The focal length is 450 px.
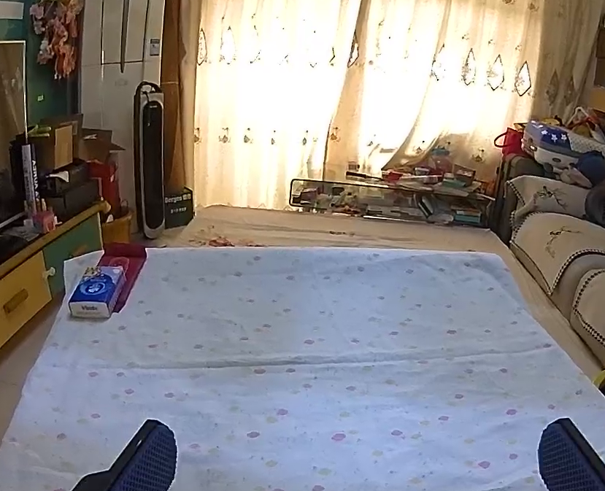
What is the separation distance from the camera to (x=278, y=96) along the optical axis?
2903mm

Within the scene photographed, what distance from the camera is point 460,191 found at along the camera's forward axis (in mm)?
2697

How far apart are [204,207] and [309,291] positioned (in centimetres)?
264.3

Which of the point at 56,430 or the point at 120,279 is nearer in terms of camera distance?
the point at 56,430

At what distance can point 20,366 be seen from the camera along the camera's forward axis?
4.764 ft

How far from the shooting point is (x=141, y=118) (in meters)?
2.35

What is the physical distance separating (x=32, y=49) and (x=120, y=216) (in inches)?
44.34

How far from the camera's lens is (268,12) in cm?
270.6

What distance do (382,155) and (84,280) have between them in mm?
2696

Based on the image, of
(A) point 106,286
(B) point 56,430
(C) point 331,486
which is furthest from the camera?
(A) point 106,286

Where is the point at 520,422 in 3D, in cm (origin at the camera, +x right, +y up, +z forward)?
(19.9, -15.9, 35.4)

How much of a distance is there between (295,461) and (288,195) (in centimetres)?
276.6

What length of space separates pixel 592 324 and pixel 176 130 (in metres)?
2.63

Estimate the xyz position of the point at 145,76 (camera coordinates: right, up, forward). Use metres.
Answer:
(-0.966, 1.046, 2.499)

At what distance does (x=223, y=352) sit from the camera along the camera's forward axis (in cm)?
44.5

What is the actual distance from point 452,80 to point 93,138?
7.313 ft

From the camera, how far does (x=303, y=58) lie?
2.80m

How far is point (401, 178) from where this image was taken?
2835 millimetres

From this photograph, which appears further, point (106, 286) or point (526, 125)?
point (526, 125)

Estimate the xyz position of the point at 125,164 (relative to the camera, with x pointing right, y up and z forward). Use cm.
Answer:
(-104.8, 49.8, 250.3)

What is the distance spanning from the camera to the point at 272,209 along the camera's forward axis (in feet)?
9.51

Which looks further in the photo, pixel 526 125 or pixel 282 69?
pixel 282 69

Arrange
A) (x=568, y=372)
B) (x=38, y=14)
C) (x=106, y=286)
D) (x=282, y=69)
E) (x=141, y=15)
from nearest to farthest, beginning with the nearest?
1. (x=568, y=372)
2. (x=106, y=286)
3. (x=38, y=14)
4. (x=141, y=15)
5. (x=282, y=69)
